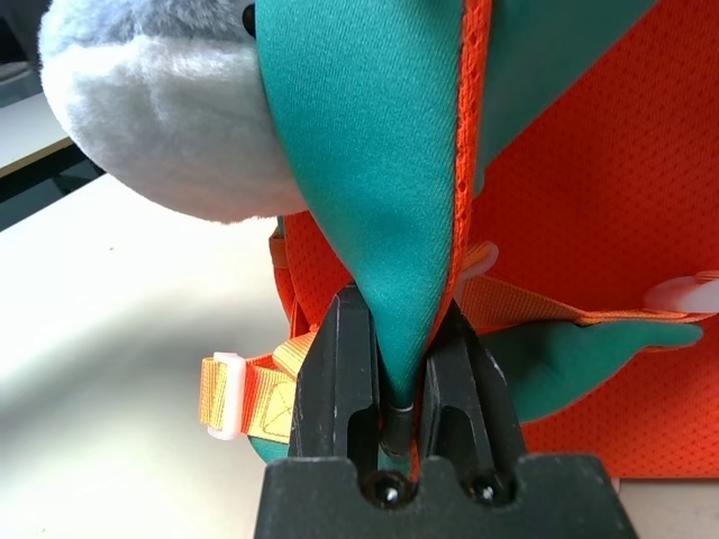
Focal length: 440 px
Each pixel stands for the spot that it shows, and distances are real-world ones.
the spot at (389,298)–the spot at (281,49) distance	5.3 centimeters.
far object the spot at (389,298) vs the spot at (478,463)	The spot at (389,298).
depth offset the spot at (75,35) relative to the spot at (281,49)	2.1 centimeters.
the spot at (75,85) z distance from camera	11.0 centimeters.
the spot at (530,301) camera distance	13.9 centimeters.
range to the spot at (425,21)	7.4 centimeters.
